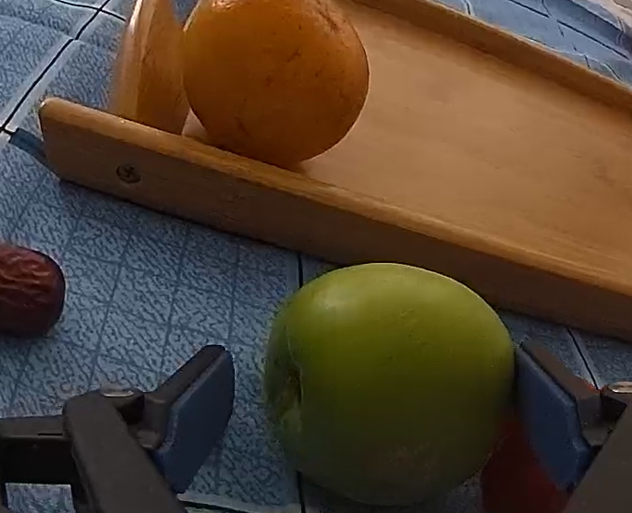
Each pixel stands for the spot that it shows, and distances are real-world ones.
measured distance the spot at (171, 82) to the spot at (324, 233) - 7.7 centimeters
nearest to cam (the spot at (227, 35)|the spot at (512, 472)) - the spot at (512, 472)
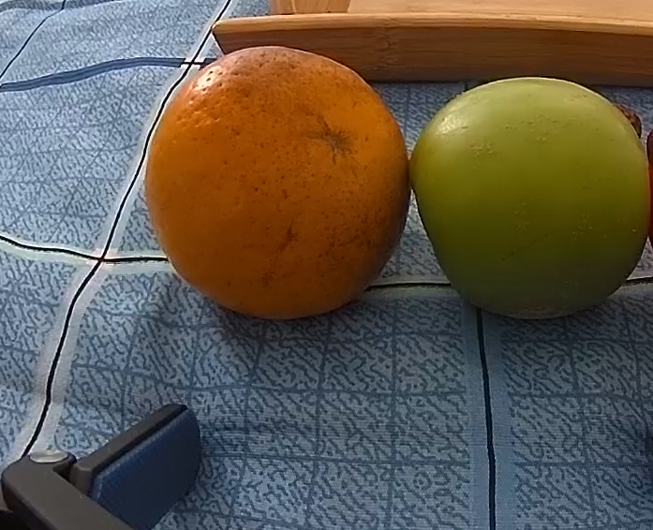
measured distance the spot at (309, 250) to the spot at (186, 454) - 5.0 centimeters
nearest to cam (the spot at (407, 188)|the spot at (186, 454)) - the spot at (186, 454)
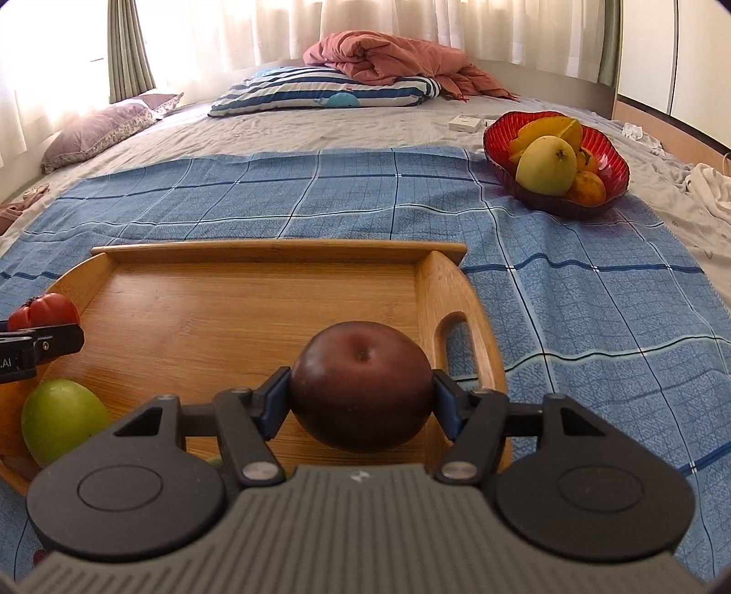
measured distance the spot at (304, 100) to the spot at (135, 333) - 85.6 centimeters
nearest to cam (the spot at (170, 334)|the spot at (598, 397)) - the spot at (598, 397)
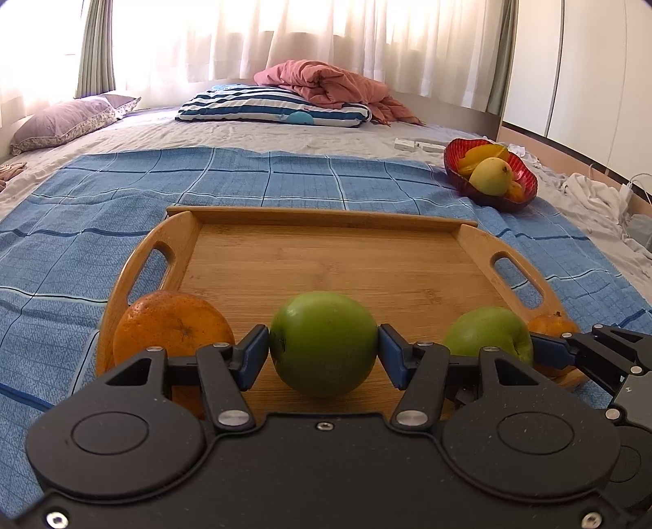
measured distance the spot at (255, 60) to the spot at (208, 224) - 135.9 centimeters
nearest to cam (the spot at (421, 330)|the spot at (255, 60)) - the spot at (421, 330)
